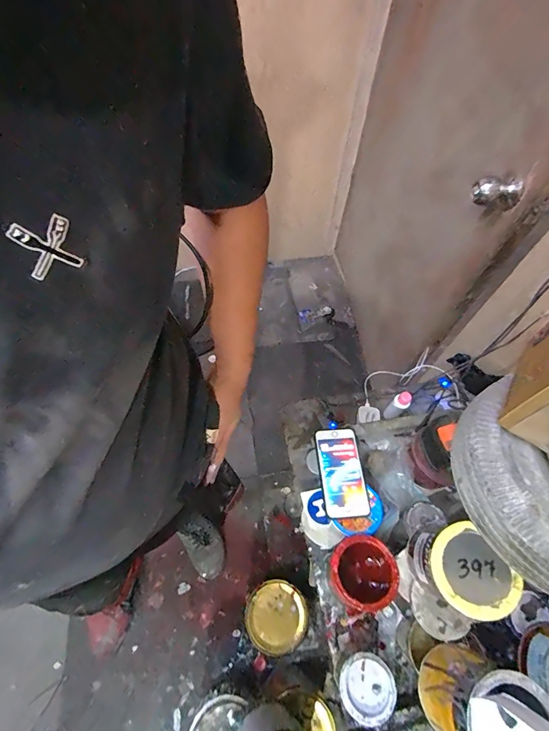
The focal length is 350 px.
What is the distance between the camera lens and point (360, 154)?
143.3cm

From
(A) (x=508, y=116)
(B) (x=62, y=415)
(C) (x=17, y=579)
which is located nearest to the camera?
(B) (x=62, y=415)

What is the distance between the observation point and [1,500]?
20.8 centimetres

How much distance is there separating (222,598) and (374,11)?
6.171ft

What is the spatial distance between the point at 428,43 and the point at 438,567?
4.252 feet

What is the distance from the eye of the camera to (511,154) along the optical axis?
68.5 centimetres

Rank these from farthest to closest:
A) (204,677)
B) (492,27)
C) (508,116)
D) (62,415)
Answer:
(204,677) → (492,27) → (508,116) → (62,415)

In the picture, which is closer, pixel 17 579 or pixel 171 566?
pixel 17 579

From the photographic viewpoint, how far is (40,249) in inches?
5.86

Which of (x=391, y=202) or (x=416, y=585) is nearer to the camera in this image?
(x=416, y=585)

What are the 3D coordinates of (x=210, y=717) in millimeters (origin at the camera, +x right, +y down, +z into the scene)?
(-146, 803, 805)

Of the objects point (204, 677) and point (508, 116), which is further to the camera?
point (204, 677)

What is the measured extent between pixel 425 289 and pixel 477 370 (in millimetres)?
293

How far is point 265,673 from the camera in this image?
3.319 feet

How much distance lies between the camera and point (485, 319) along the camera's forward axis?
81.4 cm

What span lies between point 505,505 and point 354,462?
0.334 metres

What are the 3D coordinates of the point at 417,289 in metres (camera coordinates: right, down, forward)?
(0.432, -0.231, 1.070)

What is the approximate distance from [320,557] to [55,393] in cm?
62.6

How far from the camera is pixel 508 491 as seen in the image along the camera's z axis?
0.335m

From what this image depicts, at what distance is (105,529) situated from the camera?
0.914ft

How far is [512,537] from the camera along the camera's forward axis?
0.328 metres

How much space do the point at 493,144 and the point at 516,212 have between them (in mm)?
201

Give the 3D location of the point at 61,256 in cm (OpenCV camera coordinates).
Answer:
(-9.4, -4.8, 15.5)
